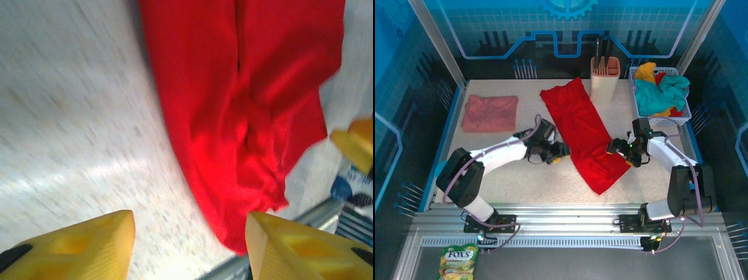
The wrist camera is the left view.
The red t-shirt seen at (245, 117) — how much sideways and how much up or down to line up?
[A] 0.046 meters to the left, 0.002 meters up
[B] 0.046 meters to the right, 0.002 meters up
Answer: B
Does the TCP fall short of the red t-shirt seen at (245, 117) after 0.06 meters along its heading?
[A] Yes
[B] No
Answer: A
